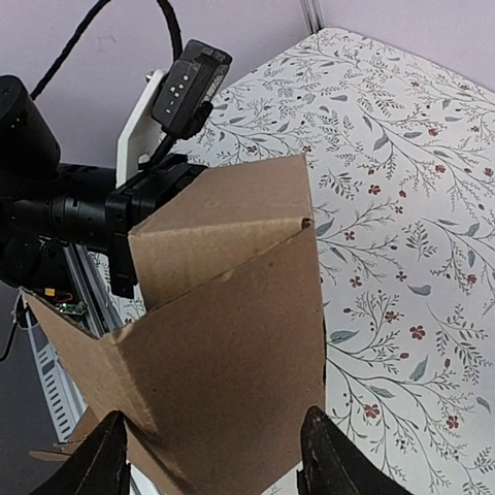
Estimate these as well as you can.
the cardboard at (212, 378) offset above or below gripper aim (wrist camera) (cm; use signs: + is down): -1.7
